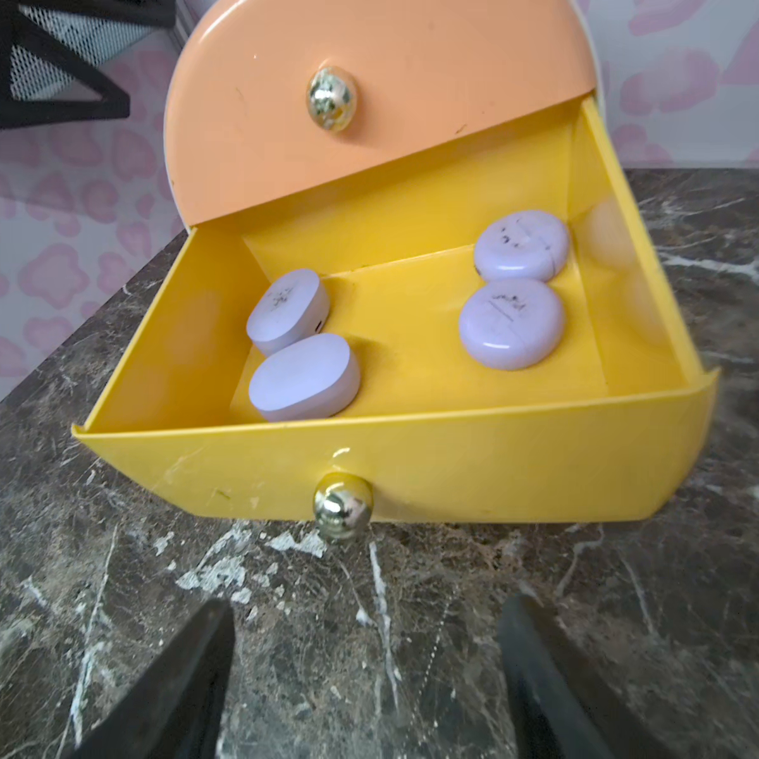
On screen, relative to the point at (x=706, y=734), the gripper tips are higher.
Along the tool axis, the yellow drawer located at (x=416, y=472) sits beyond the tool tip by 6cm.
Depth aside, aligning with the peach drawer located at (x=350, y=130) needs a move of 1cm to the left and 10cm up.
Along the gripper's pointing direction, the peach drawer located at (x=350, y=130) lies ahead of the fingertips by 17cm.
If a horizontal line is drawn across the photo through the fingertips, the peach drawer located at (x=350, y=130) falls above it.
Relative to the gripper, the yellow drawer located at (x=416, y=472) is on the right.
